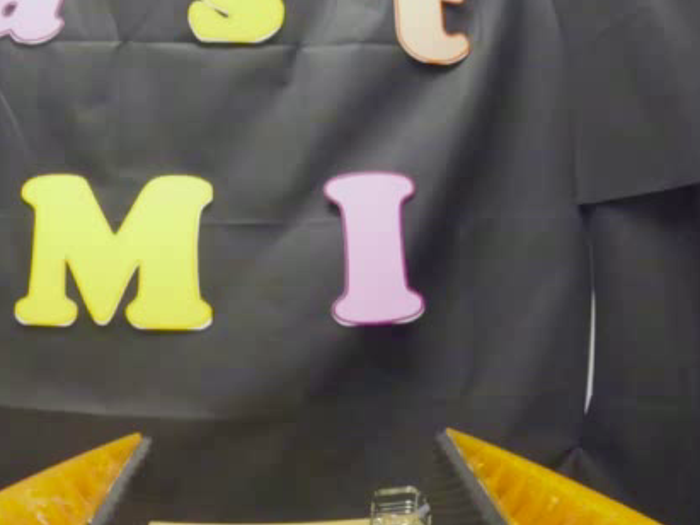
Between the point at column 539, row 430 and the point at column 22, row 392, the more distant from the lens is the point at column 539, row 430.
The point at column 331, row 282 lies at roughly 979 millimetres from the camera.
Taking depth into account, the point at column 472, row 273 and the point at column 22, row 392 are 879 millimetres apart.
The estimated distance from the point at column 539, row 430 to the point at column 361, row 74 is 889 millimetres.
The point at column 472, row 273 sits 1024 millimetres from the camera.
The segment joining the point at column 331, row 282 and the point at column 511, row 166 has a length of 450 millimetres.
